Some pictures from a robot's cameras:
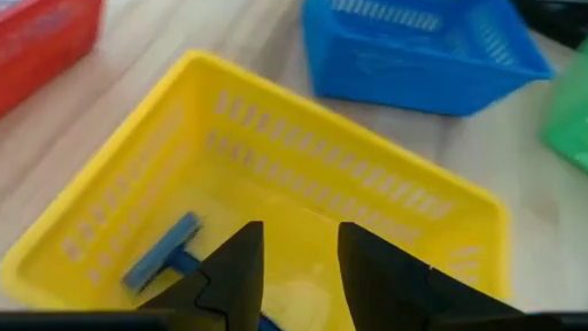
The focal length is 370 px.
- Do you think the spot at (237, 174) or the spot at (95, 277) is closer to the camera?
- the spot at (95, 277)
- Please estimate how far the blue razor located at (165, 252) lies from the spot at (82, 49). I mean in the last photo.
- about 5.1 inches
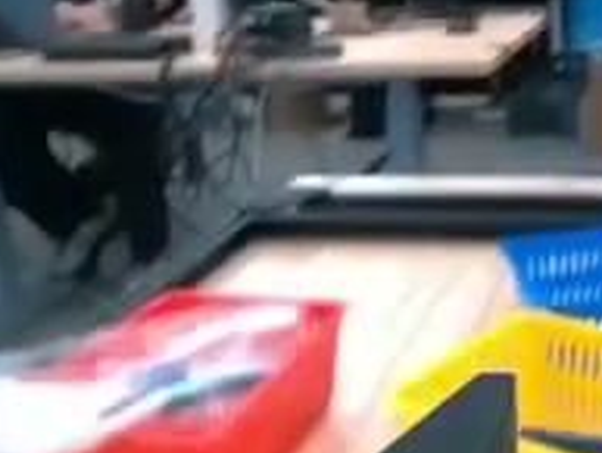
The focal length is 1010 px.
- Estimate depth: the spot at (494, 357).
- about 19.3 inches
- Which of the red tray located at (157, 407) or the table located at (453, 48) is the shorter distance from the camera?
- the red tray
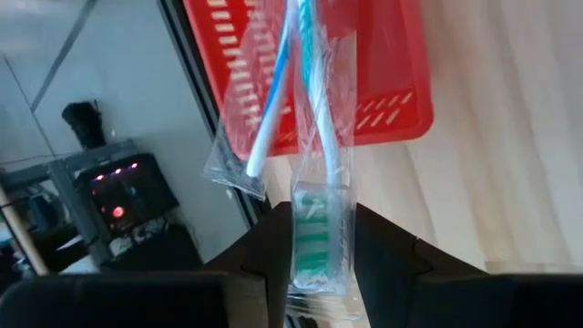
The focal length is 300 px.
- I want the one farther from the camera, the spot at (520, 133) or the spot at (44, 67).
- the spot at (44, 67)
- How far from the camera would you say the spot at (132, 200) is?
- about 80.6 inches
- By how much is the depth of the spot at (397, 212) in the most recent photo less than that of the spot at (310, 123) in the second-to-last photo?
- 142.4 inches
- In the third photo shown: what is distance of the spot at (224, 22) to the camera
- about 6.6 inches
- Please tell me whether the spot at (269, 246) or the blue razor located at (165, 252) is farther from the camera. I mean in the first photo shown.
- the spot at (269, 246)
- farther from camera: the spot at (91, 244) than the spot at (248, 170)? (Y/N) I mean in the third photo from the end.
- N
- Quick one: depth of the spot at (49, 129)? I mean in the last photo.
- about 132.6 inches
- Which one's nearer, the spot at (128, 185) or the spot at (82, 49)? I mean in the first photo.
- the spot at (128, 185)
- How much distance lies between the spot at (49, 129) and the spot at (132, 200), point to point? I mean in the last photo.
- about 88.6 inches
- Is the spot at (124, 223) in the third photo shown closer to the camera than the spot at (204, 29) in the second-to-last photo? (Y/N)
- Y
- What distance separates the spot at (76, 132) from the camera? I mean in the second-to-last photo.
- about 121.3 inches
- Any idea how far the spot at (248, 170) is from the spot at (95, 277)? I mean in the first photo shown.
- about 3.4 inches
